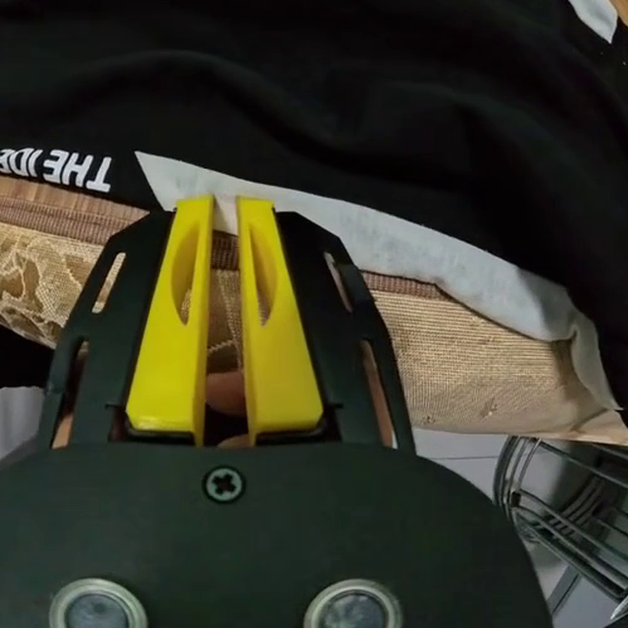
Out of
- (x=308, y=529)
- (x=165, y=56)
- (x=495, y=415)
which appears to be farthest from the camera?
(x=495, y=415)

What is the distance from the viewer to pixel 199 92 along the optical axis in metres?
0.177

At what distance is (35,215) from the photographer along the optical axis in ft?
0.585

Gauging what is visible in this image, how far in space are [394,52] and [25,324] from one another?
33.6cm

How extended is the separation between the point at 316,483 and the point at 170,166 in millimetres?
186

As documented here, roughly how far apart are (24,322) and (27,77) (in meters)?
0.199

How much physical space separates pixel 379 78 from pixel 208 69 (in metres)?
0.109

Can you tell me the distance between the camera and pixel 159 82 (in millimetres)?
170

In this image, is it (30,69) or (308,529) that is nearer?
(308,529)

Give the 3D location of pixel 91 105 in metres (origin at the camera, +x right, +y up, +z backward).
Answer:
(-0.148, 0.136, -0.172)

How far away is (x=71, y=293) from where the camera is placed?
0.193 m

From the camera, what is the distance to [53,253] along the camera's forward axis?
183mm

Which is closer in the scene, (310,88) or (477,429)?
(310,88)

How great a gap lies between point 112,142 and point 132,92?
0.038 m

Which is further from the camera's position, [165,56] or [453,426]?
[453,426]

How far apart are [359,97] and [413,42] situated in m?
0.061

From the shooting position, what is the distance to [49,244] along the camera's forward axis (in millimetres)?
182

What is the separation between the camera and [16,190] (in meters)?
0.177

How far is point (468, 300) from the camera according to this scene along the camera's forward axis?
0.196m

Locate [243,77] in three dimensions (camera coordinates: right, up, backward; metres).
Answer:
(-0.037, 0.137, -0.170)

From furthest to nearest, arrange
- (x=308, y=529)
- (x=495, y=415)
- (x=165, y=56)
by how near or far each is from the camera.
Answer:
1. (x=495, y=415)
2. (x=165, y=56)
3. (x=308, y=529)

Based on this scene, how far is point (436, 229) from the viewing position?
193 millimetres

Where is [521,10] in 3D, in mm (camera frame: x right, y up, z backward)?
(182, 213, -184)
